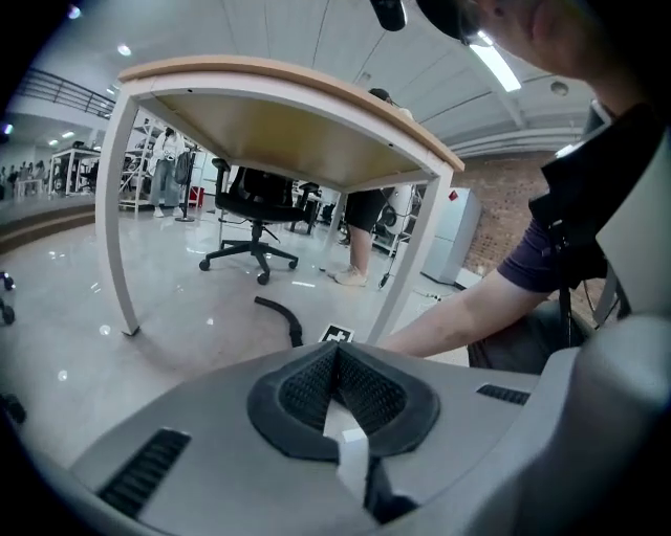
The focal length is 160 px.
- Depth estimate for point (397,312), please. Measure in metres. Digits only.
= 0.509
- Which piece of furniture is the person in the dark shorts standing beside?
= The wooden-topped table
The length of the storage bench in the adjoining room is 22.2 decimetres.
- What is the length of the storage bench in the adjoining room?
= The storage bench in the adjoining room is 22.2 decimetres long.
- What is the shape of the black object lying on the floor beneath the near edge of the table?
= Long and curved
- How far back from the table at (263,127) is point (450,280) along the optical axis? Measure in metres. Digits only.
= 1.792
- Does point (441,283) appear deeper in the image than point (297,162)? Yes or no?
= yes
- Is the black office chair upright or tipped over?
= Upright
